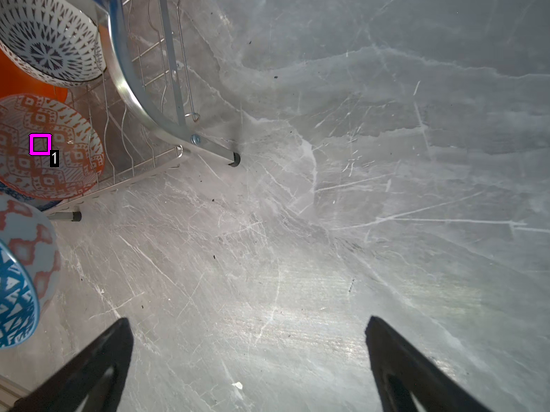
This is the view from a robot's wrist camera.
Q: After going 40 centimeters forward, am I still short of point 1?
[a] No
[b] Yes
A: [a] No
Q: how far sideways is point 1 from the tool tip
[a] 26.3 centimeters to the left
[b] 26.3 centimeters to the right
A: [a] 26.3 centimeters to the left
